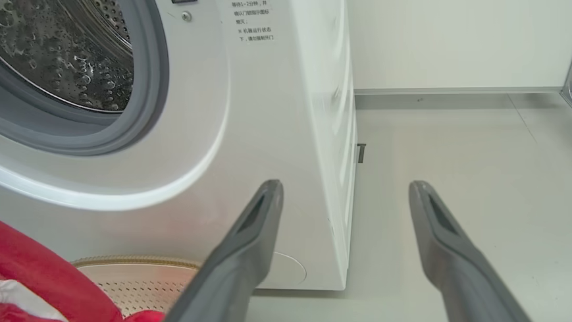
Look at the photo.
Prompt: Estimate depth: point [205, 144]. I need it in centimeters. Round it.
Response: 35

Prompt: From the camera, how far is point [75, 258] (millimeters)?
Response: 541

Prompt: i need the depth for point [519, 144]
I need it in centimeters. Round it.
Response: 69

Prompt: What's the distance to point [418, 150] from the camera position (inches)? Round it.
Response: 29

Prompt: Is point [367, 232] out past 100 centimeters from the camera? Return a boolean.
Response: false

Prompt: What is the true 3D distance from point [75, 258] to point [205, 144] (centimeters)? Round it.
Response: 35

